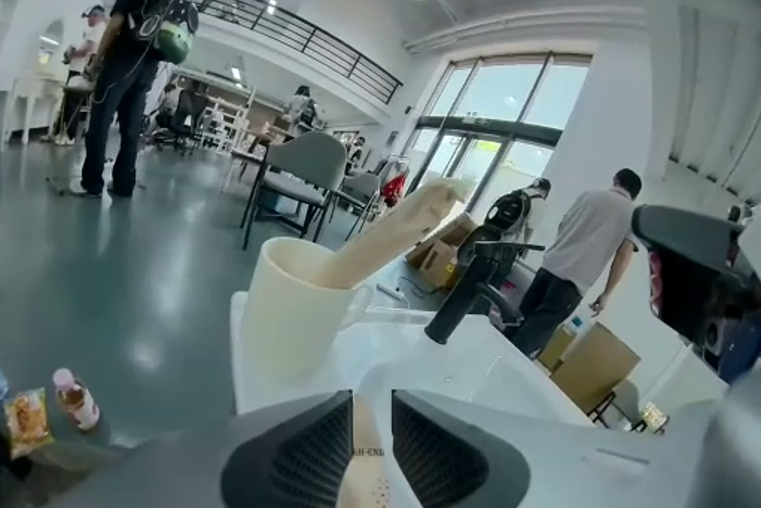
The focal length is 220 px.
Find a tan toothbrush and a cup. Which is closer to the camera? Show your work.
Tan toothbrush: at (429, 204), depth ~ 12.2 cm
Cup: at (291, 324), depth ~ 15.2 cm
Compare the depths: 12.2 < 15.2
Closer: tan toothbrush
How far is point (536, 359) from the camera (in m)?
2.012
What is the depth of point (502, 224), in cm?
181.9
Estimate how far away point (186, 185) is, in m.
1.755
